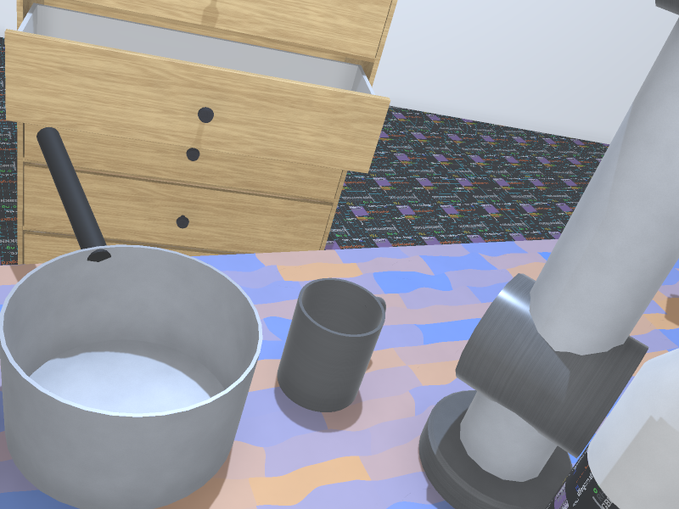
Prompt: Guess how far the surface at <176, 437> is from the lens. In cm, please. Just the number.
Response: 51.1

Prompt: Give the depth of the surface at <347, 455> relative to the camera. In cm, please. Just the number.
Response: 65.0

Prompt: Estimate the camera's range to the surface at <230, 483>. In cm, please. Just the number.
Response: 59.4

